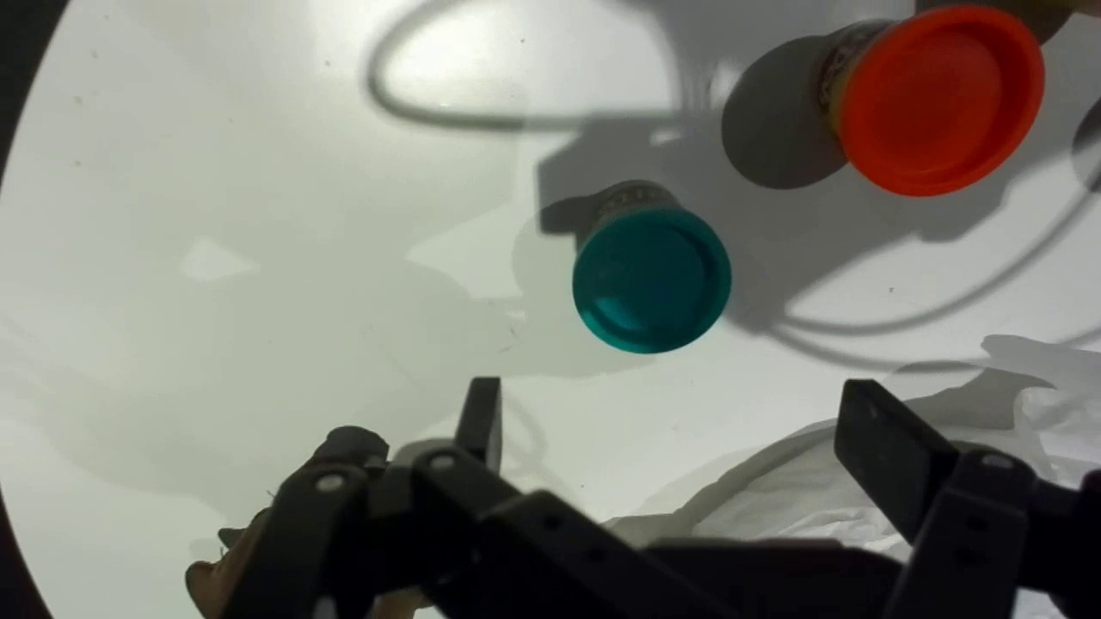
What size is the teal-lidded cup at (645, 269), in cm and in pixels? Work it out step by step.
Physical size ≈ 5.2 cm
Opposite edges: (578, 243), (727, 301)
Apparent size = √((727 − 578)² + (301 − 243)²) = 160 px
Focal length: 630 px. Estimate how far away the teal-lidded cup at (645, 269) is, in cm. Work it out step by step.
Distance from the camera = focal length × physical size / apparent size = 630 × 5.2 / 160 = 20.5 cm
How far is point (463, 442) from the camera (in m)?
0.124
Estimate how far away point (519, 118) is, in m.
0.232
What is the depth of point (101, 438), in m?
0.316
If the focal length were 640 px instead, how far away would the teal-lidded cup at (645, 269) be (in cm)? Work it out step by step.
Distance from the camera = focal length × physical size / apparent size = 640 × 5.2 / 160 = 20.8 cm
